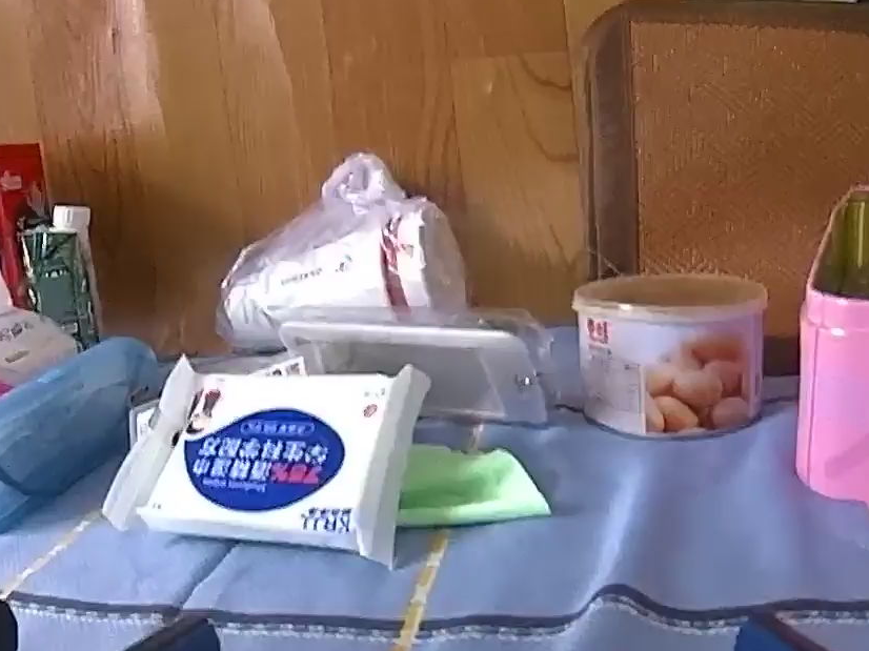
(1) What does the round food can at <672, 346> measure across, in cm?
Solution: Somewhere near 7.5 cm.
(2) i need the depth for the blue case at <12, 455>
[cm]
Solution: The blue case at <12, 455> sits about 29.0 cm away.
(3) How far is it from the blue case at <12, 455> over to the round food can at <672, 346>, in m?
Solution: Approximately 0.274 m.
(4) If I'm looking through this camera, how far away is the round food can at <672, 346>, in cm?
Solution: 29.4 cm, roughly.
